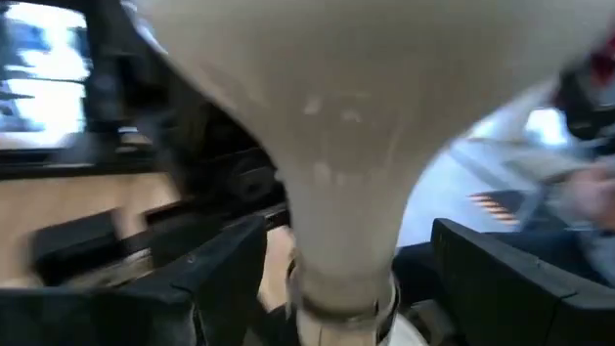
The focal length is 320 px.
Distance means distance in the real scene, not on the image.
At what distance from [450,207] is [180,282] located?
1.918 meters

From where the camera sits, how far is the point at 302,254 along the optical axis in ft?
0.332

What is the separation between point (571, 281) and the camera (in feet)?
0.199

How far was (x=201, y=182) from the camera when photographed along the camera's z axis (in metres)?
0.159

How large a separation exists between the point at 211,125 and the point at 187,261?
8.8 centimetres

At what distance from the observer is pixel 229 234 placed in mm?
90

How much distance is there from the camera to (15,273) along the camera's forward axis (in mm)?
382

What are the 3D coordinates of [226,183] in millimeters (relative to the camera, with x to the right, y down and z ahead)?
(-41, 5, 163)

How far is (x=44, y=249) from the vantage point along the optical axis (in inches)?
4.55

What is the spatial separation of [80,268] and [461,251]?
140mm

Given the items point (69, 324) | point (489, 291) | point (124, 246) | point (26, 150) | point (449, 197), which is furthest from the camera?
point (449, 197)

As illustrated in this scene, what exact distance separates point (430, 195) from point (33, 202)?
1802 mm

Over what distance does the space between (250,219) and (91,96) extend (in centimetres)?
51.0

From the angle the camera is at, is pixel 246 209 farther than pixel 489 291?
Yes

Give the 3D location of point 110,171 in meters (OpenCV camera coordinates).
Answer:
(-0.356, -0.002, 0.574)

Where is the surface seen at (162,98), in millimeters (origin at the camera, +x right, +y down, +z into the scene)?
(-87, -45, 191)

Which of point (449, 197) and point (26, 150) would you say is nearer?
point (26, 150)

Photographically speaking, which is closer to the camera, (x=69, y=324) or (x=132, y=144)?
(x=69, y=324)

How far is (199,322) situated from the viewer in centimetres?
6.4

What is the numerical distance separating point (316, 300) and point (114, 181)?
57.7 cm

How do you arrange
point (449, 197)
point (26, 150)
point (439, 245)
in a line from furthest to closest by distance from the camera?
point (449, 197), point (26, 150), point (439, 245)

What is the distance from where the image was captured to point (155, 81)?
7.31 inches

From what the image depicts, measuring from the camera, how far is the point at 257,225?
9.8 cm
